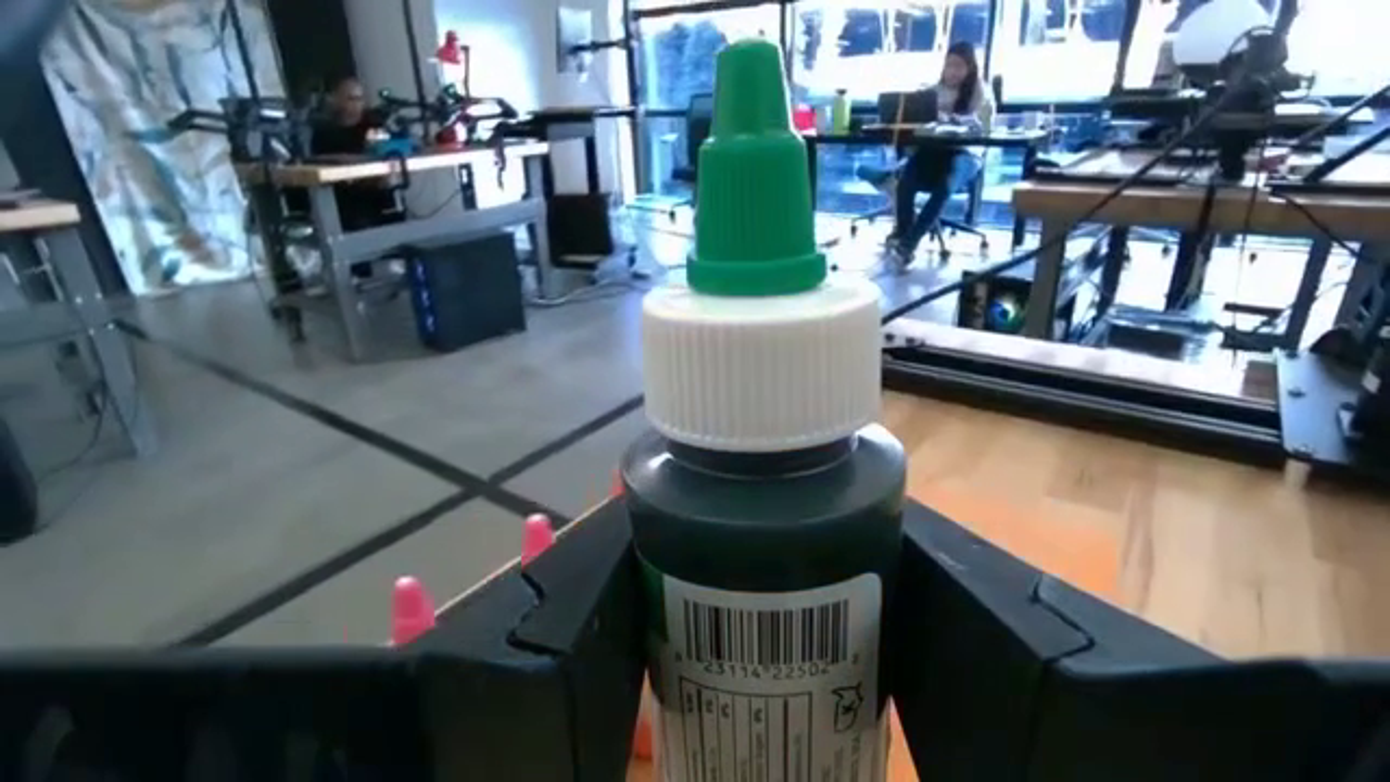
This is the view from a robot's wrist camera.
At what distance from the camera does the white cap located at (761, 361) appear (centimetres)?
Approximately 6.8 centimetres.
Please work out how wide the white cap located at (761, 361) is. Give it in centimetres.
That'd be about 1.5 centimetres.
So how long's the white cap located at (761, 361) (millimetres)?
I'd guess 25 millimetres.
